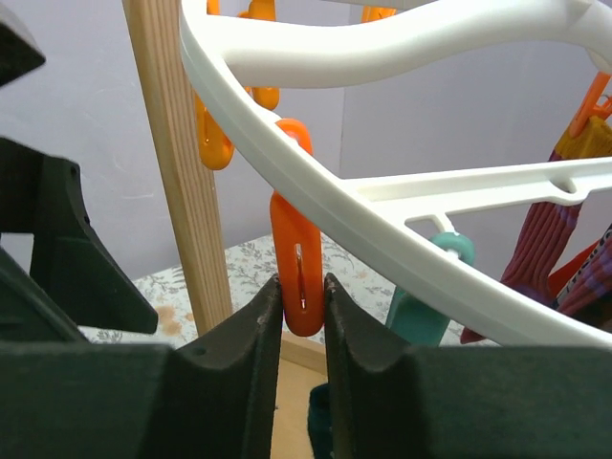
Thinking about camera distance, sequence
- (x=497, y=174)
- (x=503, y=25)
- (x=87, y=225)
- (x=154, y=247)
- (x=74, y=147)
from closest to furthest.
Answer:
(x=497, y=174)
(x=503, y=25)
(x=87, y=225)
(x=74, y=147)
(x=154, y=247)

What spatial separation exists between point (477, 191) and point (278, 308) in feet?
0.238

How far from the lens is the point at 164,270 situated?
0.759 m

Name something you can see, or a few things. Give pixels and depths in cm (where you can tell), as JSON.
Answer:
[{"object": "orange peg", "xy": [298, 263], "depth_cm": 12.5}, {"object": "hanger", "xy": [411, 49]}]

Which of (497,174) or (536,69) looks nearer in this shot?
(497,174)

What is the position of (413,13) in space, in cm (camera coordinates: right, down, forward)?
(4.3, -8.9, 15.0)

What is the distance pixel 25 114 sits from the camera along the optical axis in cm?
55.4

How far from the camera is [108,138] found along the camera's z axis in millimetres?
632

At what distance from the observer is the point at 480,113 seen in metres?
0.596

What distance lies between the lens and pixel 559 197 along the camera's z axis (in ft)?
0.419

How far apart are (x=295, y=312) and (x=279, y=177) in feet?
0.178

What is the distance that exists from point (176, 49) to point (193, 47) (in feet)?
0.500

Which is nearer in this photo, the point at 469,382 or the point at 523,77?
the point at 469,382

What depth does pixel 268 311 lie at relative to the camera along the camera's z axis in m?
0.105

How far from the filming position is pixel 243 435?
65 millimetres

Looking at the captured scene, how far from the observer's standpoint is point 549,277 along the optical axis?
376 mm

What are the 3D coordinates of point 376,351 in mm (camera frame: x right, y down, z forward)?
(14, 24, 76)
